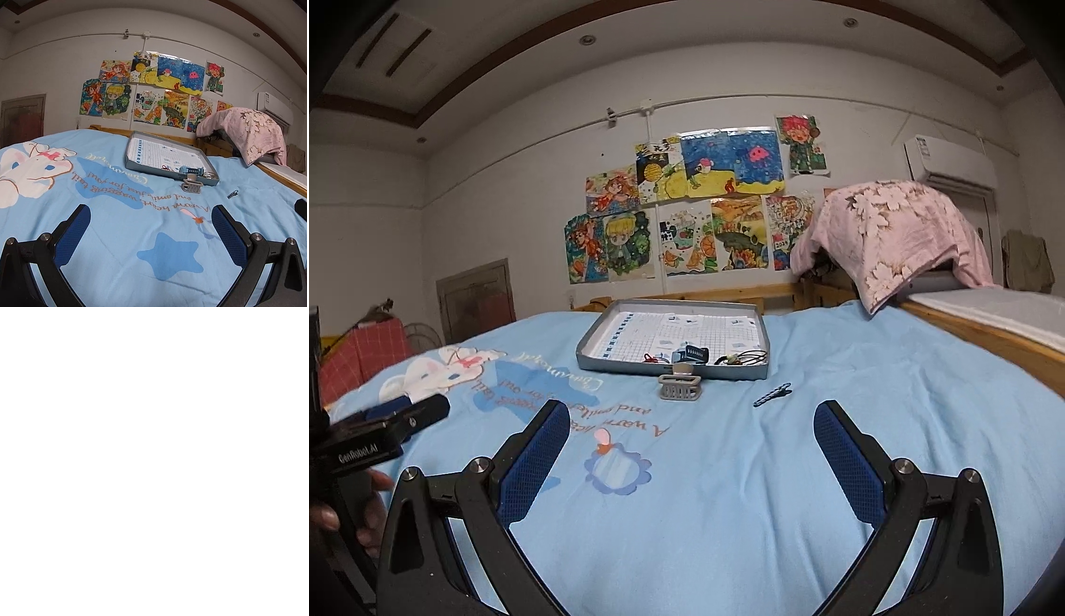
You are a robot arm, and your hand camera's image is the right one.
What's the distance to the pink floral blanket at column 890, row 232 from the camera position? 0.6 meters
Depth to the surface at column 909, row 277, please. 0.5 meters
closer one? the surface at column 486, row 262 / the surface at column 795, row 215 the surface at column 795, row 215
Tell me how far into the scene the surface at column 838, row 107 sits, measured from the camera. 1.2 meters
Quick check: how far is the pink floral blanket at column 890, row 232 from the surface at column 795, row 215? 0.8 meters
